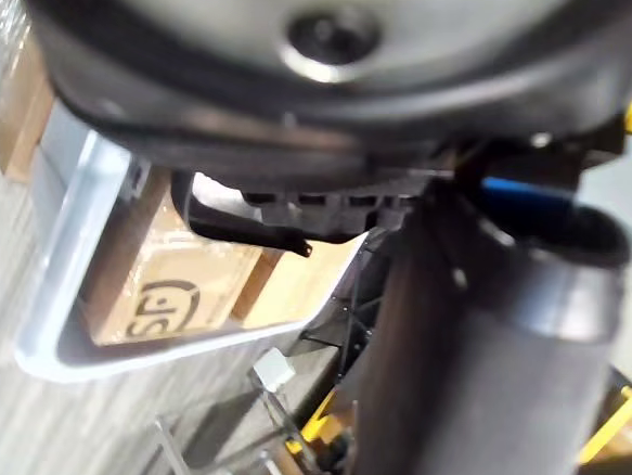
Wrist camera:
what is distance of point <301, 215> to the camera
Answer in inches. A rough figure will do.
4 inches
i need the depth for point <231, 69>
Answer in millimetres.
43 millimetres
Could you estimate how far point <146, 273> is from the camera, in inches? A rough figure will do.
12 inches
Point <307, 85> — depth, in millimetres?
43 millimetres
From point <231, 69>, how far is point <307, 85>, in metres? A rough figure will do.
0.01 metres
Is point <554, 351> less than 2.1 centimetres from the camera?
No
